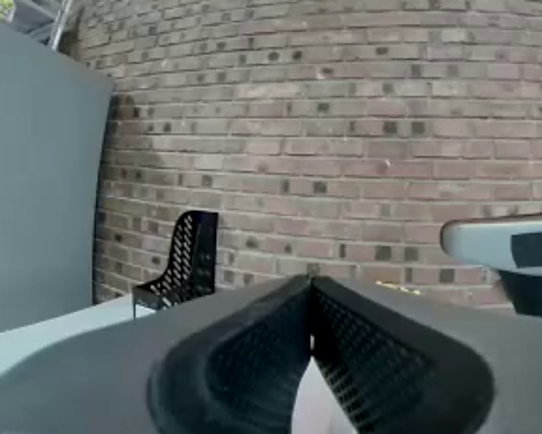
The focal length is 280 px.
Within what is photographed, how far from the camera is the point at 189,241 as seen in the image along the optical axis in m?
0.889

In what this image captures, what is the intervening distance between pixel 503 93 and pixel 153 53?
1.224 meters

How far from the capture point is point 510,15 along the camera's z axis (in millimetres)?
543

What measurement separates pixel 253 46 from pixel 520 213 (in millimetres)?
965

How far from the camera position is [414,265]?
73.1 cm

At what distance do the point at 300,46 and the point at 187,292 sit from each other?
0.795 metres

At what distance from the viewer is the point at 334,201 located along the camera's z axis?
783mm

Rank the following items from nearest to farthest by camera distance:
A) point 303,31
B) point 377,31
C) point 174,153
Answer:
point 377,31 < point 303,31 < point 174,153

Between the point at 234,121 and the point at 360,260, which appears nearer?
the point at 360,260

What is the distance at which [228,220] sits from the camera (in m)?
0.889

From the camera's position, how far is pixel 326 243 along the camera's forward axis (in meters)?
0.801

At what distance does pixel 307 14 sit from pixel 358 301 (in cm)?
94.5

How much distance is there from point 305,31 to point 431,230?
714 millimetres

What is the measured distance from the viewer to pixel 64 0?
100.5 centimetres

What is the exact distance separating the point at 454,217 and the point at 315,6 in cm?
78.0

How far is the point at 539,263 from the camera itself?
11.1 cm

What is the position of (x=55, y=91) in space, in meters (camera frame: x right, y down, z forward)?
(-0.681, -0.345, 0.720)

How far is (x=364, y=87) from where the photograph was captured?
72.1cm

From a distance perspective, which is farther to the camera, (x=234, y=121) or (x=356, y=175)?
(x=234, y=121)

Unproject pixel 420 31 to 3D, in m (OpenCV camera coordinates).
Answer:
(0.446, -0.537, 0.646)

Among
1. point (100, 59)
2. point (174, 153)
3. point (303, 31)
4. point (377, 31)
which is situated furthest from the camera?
point (100, 59)

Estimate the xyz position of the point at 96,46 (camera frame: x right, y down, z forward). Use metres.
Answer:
(-0.827, -0.727, 1.049)
